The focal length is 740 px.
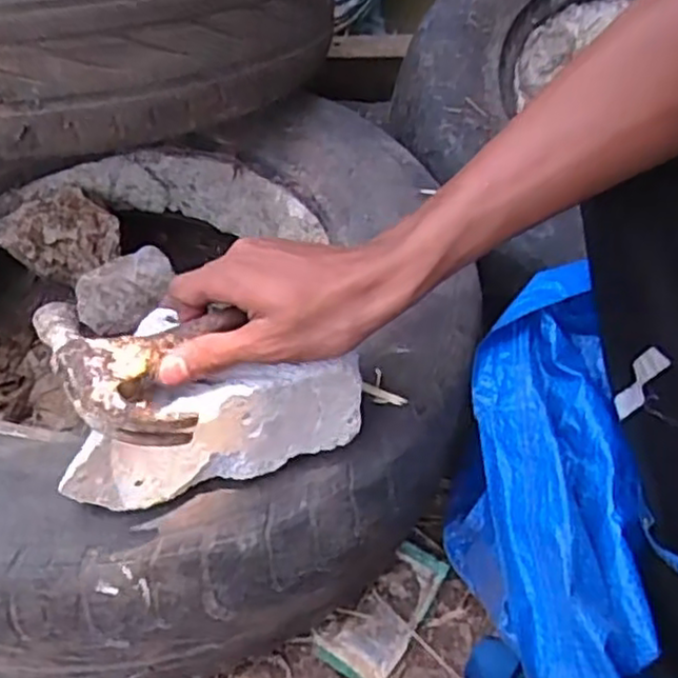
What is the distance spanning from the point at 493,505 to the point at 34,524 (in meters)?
0.314

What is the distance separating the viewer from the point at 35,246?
731 millimetres

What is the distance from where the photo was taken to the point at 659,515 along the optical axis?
0.540 metres

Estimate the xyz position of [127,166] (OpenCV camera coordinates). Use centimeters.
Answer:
(-23.0, -18.8, 77.9)

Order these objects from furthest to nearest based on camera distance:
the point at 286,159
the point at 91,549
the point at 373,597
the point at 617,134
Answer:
the point at 286,159, the point at 373,597, the point at 91,549, the point at 617,134

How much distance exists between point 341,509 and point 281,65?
1.346ft

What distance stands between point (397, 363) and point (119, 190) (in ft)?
1.402

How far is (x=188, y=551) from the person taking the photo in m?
0.438

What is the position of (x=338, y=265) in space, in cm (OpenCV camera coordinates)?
(-0.1, -4.2, 41.3)

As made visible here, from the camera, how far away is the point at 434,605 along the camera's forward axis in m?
0.642

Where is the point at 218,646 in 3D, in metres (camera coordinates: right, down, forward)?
(-0.080, 0.199, 0.499)

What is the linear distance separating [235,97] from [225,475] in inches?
14.16

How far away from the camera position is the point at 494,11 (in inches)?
32.37

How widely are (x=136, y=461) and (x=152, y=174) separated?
18.42 inches

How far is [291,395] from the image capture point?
0.429 m

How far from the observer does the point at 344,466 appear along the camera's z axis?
0.478 meters

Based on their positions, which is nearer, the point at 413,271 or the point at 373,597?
the point at 413,271

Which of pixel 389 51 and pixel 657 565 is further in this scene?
pixel 389 51

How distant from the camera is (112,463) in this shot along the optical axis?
40.0cm

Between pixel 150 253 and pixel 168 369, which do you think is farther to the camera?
pixel 150 253

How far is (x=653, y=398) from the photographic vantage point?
49.6cm

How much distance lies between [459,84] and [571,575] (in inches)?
19.44

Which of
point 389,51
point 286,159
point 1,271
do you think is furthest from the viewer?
point 389,51
